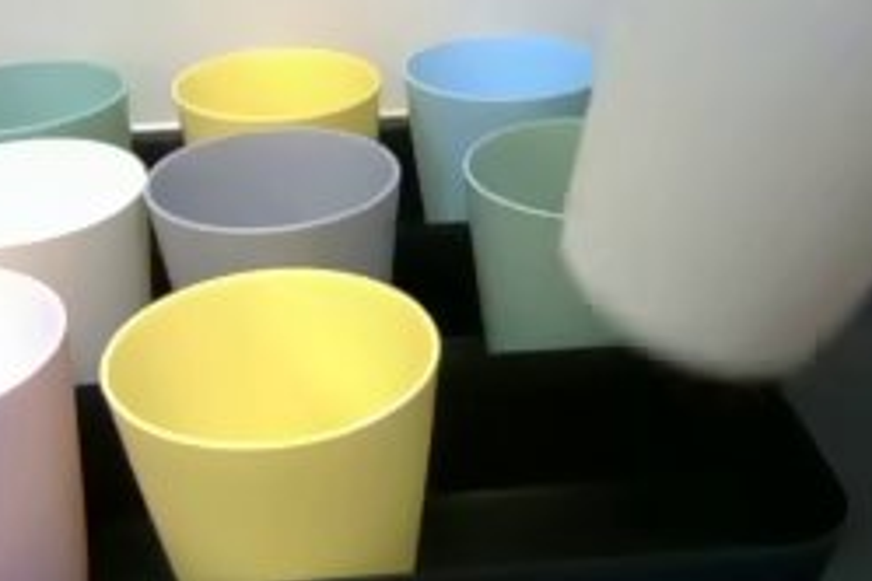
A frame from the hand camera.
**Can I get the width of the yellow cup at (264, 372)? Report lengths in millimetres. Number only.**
66

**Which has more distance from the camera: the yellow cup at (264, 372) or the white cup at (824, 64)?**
yellow cup

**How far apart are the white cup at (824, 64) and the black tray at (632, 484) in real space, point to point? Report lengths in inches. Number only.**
7.9

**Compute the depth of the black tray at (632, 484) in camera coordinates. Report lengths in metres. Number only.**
0.346

